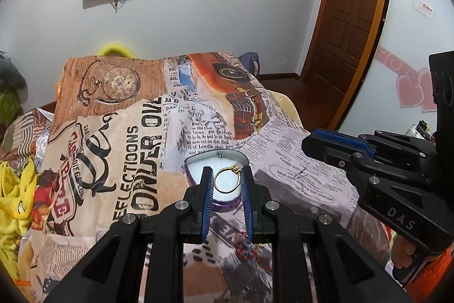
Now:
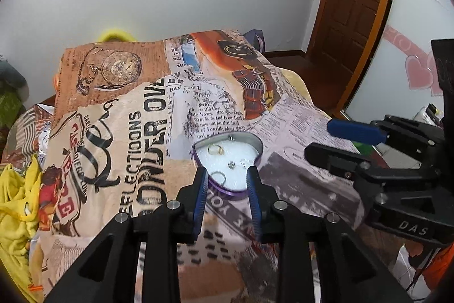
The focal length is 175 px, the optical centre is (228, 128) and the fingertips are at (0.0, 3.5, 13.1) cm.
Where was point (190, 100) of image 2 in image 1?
[184, 119]
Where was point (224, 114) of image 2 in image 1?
[215, 133]
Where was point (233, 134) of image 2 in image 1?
[222, 151]
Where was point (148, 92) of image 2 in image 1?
[146, 109]
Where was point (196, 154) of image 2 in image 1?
[187, 168]
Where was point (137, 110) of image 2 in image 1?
[134, 125]
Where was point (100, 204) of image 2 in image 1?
[95, 207]
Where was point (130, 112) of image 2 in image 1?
[128, 126]
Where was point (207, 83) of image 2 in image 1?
[201, 104]
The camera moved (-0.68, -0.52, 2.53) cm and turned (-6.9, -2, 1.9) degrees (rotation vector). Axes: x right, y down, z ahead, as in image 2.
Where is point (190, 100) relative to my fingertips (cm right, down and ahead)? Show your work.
In image 1: (184, 119)
Lens distortion: small
Without the rotation = (184, 119) rotated by (6.9, 2, -1.9) degrees = (189, 99)
Shift in x = 189 − 190 = -1 px, too small to triangulate
Estimated depth ≈ 30.5 cm
Right of the camera ≈ -6.8 cm
Down from the camera ≈ -4.8 cm
Offset = (right, down, depth) − fingertips = (-6.8, -4.8, 30.5) − (0.0, 3.5, 13.1) = (-6.8, -8.3, 17.4) cm
Would the fingertips close on that exact spot? no
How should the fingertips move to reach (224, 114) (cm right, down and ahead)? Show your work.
In image 1: (215, 133)
Lens distortion: small
Without the rotation = (215, 133) rotated by (6.9, 2, -1.9) degrees = (221, 112)
Shift in x = 221 − 224 = -3 px, too small to triangulate
Estimated depth ≈ 31.6 cm
Right of the camera = (x − centre x) × depth ÷ focal length = (224 − 228) × 31.6 ÷ 175 = -0.7 cm
Down from the camera = (y − centre y) × depth ÷ focal length = (114 − 128) × 31.6 ÷ 175 = -2.5 cm
Offset = (right, down, depth) − fingertips = (-0.7, -2.5, 31.6) − (0.0, 3.5, 13.1) = (-0.7, -6.0, 18.5) cm
Would the fingertips close on that exact spot? no
